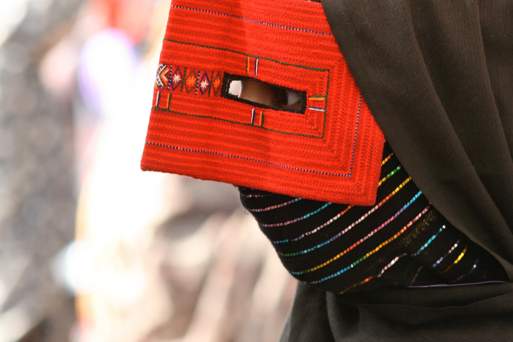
How far away from the viewer does the embroidered red mask at column 253, row 129 sit in metres?
Answer: 0.647
For this image, determine the depth of pixel column 497, row 260. Use metres.
Answer: 0.665
Compute the depth of pixel column 401, row 251 in camera coordinates. Use metres.
Answer: 0.663
What is the distance between pixel column 401, row 251 and the embroidered red mask at column 253, row 129, measured point to point in metres?
Answer: 0.123
